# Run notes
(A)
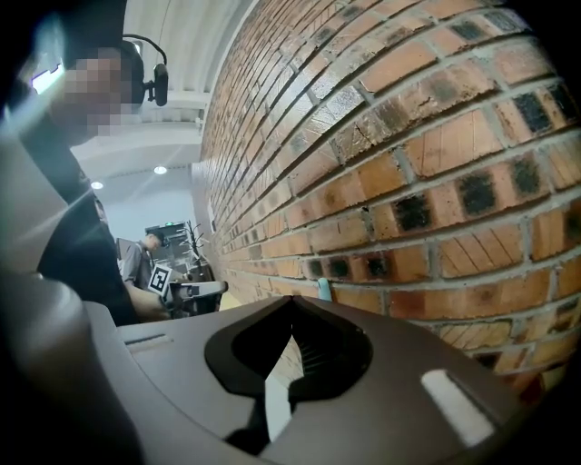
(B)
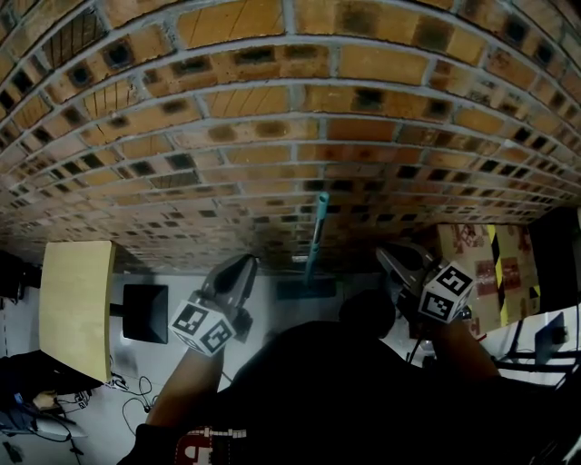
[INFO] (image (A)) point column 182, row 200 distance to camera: 4527mm.
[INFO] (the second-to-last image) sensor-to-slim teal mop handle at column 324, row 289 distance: 249mm.
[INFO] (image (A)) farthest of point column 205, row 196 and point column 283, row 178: Point column 205, row 196.
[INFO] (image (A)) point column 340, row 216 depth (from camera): 207mm.
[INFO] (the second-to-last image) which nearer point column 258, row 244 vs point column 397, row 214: Point column 397, row 214.
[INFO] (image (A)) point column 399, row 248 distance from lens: 148mm.
